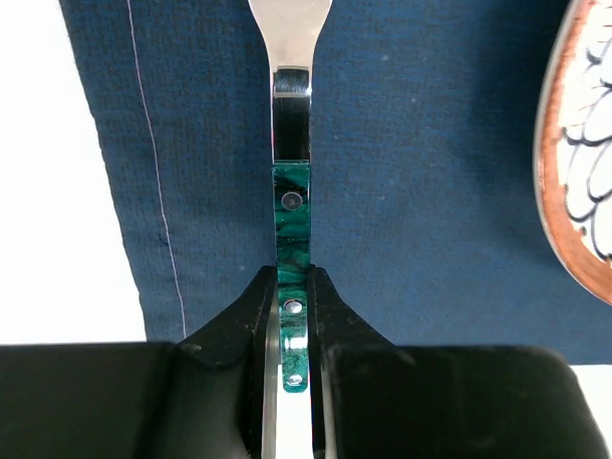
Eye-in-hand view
Of the plate at (591,135) and pixel (419,238), the one farther from the camera is pixel (419,238).
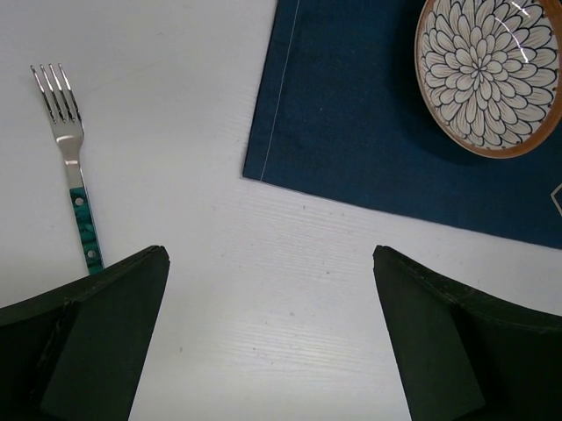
Of pixel (497,112) and the fork at (75,175), the one farther from the camera is pixel (497,112).
